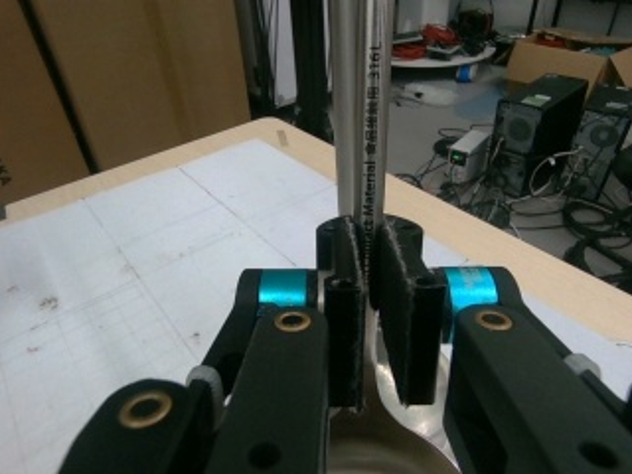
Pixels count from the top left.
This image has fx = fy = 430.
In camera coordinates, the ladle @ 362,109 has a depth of 9.0 centimetres.
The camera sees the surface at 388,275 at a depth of 9.2 centimetres.
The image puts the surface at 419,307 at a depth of 7.7 centimetres.
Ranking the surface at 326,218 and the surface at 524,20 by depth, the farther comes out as the surface at 524,20.
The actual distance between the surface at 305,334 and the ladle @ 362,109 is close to 5.0 centimetres.
